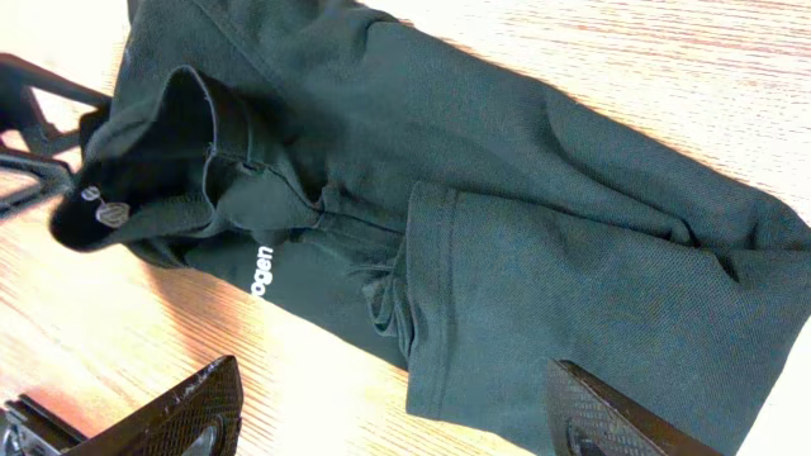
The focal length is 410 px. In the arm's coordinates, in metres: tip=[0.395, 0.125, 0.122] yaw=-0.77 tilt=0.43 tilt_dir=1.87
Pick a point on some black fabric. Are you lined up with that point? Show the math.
Black fabric: pixel (499, 238)
Where the gripper would land: (487, 254)
Gap right in the picture ≈ 0.005 m
Gap up in the picture ≈ 0.008 m
Picture right, in the arm's axes = (cos(yaw), sin(yaw)) = (cos(-0.77), sin(-0.77)) = (0.718, -0.696)
Picture up, in the arm's axes = (-sin(yaw), cos(yaw)) = (0.696, 0.718)
Move = gap right × picture right + gap up × picture up = 0.005 × (0.718, -0.696) + 0.008 × (0.696, 0.718) = (0.009, 0.002) m
Goal = tip + move = (0.395, 0.125) + (0.009, 0.002) = (0.404, 0.127) m
Distance to move = √(0.009² + 0.002²) = 0.009 m
Lined up (within 0.02 m)? 0.009 < 0.02, so yes
